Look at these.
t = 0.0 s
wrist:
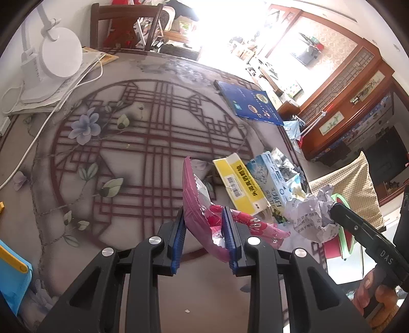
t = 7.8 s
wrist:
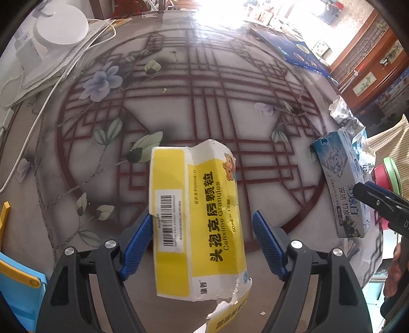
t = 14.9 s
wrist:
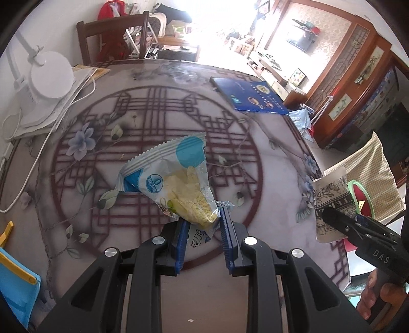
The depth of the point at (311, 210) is twenty-nine centimetres.
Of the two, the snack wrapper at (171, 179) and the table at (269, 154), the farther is the table.
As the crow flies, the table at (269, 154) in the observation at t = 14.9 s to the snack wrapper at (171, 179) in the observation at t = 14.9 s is thirty centimetres.
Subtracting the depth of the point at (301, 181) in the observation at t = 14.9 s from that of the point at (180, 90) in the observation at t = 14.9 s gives five centimetres.
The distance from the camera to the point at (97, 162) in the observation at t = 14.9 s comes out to twenty-two centimetres.
